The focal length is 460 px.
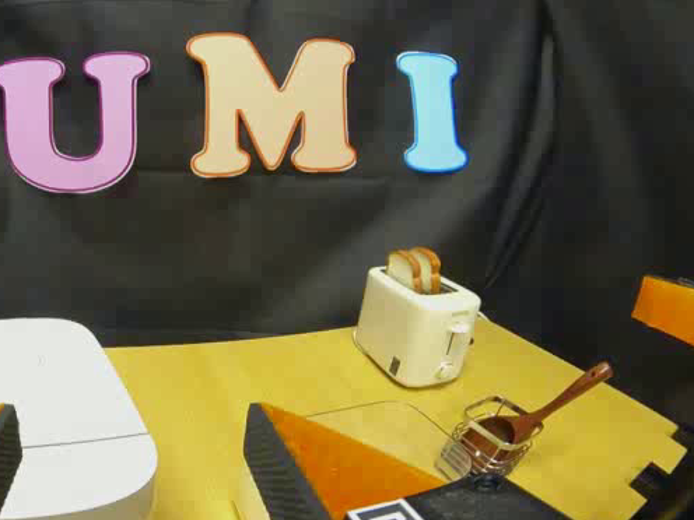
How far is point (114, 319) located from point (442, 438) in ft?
2.062

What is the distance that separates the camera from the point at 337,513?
0.084 meters

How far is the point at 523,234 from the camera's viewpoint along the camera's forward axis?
3.206 feet

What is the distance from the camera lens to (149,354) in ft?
2.219

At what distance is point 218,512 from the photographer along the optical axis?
0.396 meters

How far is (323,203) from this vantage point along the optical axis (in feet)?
2.813

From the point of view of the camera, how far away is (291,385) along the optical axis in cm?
67.6

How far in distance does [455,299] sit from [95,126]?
678 millimetres

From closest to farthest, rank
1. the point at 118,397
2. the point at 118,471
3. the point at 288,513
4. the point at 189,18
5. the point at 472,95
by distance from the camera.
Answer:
the point at 288,513 → the point at 118,471 → the point at 118,397 → the point at 189,18 → the point at 472,95

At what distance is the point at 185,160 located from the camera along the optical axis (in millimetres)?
725

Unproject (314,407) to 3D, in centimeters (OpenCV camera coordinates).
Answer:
(-3.1, 24.2, 63.1)

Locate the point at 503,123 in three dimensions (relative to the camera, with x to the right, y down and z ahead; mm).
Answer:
(375, -310, 919)

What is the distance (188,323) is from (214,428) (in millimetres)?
345

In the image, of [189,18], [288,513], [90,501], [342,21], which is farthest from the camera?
[342,21]

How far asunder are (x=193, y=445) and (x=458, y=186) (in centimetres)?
74.1

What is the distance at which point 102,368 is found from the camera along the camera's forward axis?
12.99 inches

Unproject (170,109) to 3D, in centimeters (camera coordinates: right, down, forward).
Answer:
(-29.1, -29.8, 68.6)

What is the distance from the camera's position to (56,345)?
34.0 cm

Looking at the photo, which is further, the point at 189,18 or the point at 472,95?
the point at 472,95

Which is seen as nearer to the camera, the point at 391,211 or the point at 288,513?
the point at 288,513

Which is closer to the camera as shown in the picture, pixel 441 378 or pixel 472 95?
pixel 441 378

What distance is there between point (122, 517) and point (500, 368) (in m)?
0.735

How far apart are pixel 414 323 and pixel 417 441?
200mm
